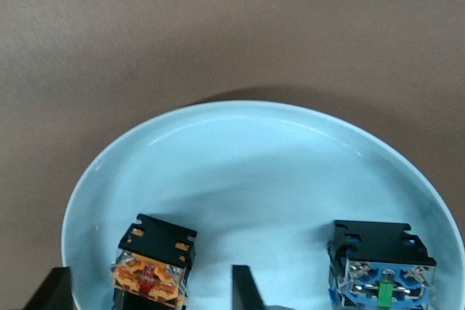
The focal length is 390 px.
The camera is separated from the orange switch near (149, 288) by eighteen centimetres.
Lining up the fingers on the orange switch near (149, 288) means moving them zero centimetres to the left and one centimetre down.
